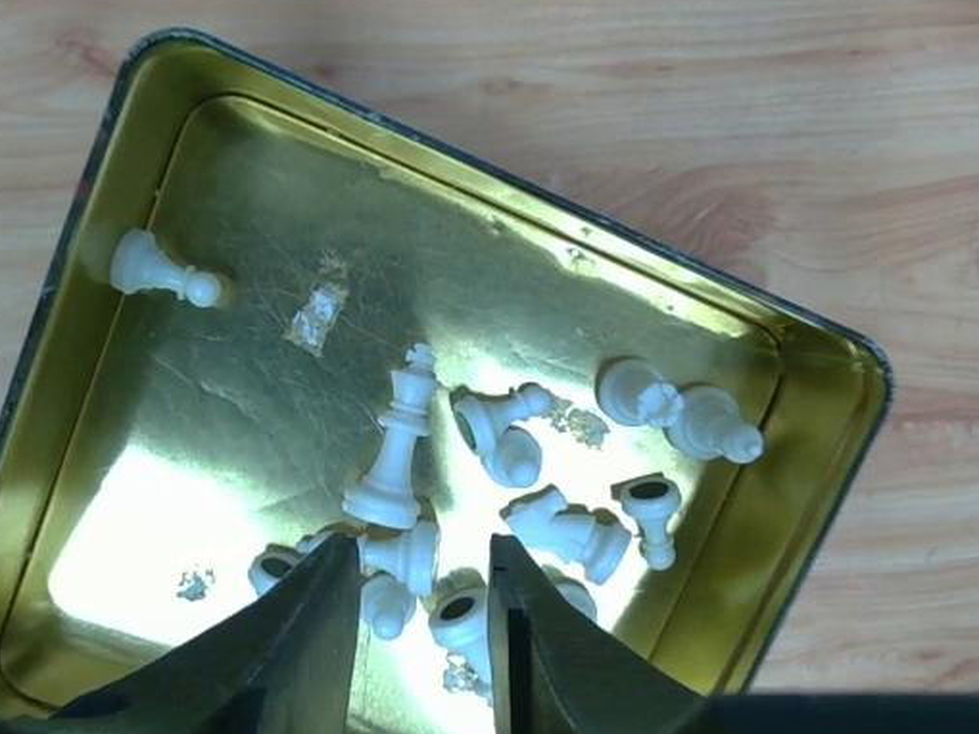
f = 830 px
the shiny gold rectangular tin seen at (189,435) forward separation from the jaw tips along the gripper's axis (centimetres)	6
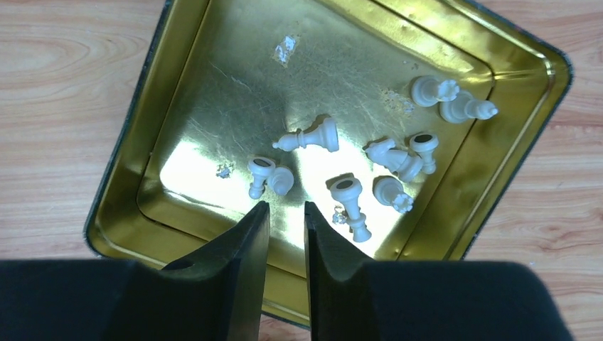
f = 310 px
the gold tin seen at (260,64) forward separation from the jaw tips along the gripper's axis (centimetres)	7
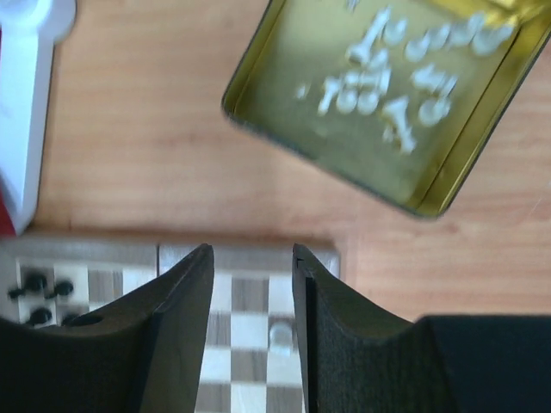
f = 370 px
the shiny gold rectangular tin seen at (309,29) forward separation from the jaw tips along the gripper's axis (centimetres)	21
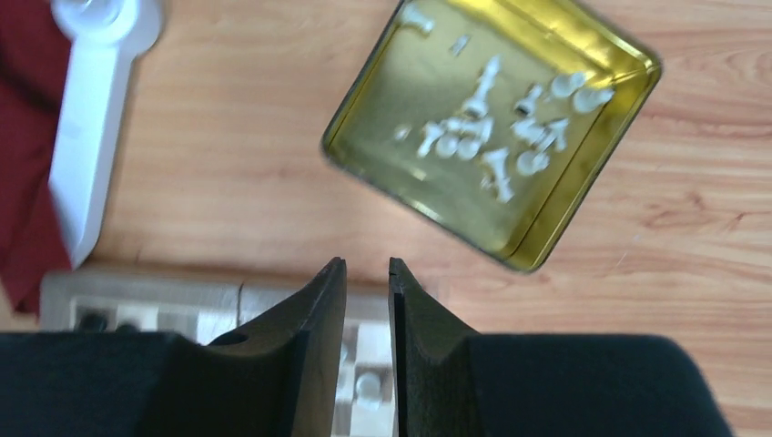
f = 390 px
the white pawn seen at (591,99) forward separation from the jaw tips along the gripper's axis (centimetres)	18
